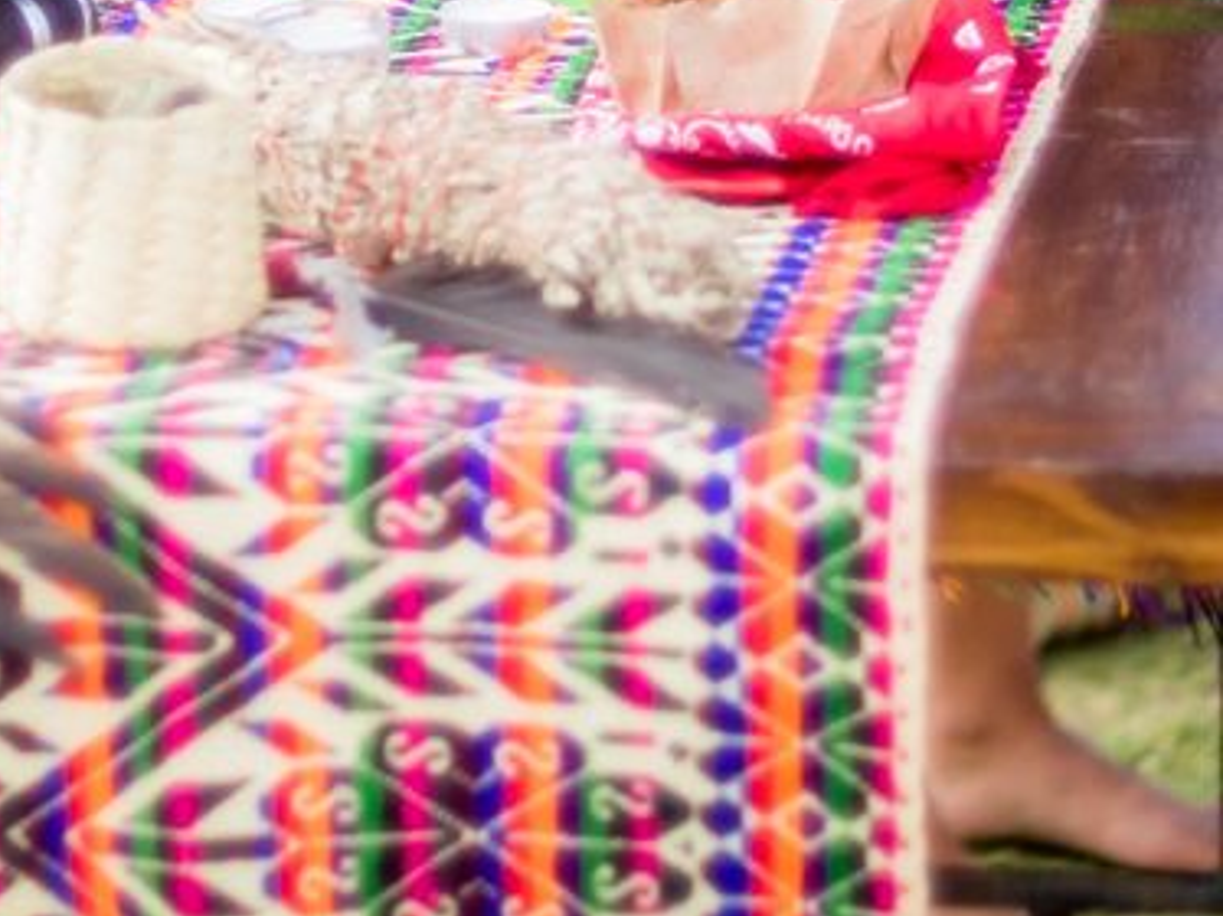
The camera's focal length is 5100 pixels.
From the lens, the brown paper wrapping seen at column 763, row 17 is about 177 cm away.
